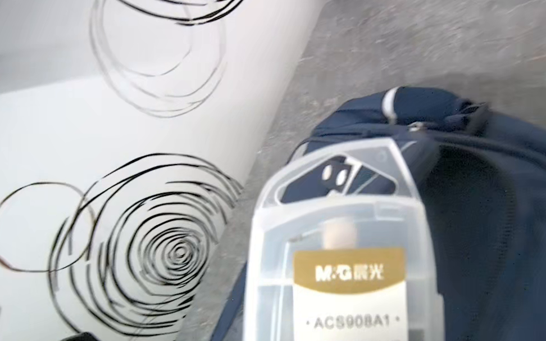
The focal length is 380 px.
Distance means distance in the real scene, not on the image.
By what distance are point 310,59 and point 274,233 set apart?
0.59 meters

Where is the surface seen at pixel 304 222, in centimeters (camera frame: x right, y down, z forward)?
(0.7, 1.0, 7.9)

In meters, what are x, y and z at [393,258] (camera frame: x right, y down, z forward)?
(0.024, 0.016, 0.071)

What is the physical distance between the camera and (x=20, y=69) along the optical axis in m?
0.54

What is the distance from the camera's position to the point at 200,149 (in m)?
0.67

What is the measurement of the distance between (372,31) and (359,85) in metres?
0.09

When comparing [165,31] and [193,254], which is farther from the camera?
[193,254]

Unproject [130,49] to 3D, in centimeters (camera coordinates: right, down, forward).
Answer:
(-19.7, -16.0, 60.1)

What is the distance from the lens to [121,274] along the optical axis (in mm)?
636

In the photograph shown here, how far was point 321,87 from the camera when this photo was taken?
0.58 m

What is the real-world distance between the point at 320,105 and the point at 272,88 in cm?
17.3

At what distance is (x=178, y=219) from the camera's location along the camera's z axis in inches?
26.27

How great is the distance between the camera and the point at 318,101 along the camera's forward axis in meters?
0.58

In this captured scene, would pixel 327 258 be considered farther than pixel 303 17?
No

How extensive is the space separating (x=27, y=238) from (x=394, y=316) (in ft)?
2.01

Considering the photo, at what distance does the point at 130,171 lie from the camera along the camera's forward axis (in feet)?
2.05

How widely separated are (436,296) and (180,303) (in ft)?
2.22

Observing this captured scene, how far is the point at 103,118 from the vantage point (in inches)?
23.45

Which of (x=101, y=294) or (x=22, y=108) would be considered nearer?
(x=22, y=108)

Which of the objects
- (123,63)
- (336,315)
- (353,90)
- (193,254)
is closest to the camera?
(336,315)

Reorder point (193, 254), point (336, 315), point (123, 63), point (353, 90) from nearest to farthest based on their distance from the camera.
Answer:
point (336, 315), point (353, 90), point (123, 63), point (193, 254)

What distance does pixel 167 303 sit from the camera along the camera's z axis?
0.68 meters

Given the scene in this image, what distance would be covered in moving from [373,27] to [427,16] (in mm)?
93
